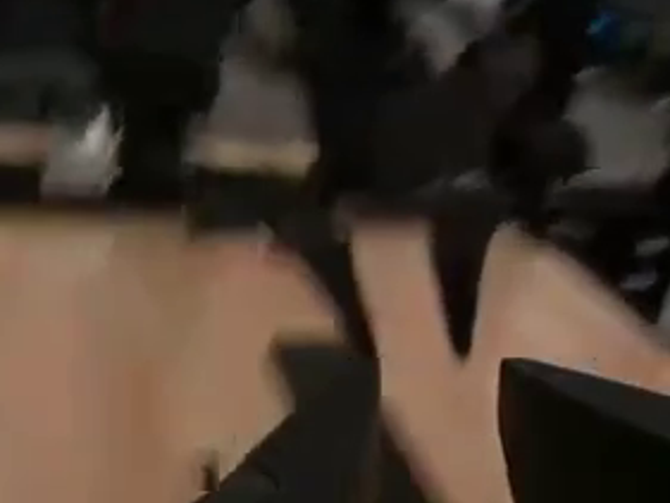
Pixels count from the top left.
The range from the camera to point (647, 261) is 837 millimetres.
The range from the camera to point (537, 430) is 90 millimetres.
The range from the camera to point (22, 175) is 642 millimetres.
The range from the camera to point (361, 501) is 74 millimetres.
The range from the camera to point (635, 275) is 840 millimetres.
The range from the camera to point (249, 241) is 634 millimetres.
From the lens, point (270, 265) is about 601 millimetres away.
The Euclidean distance from point (647, 261) to point (537, 430) measures 813 millimetres.
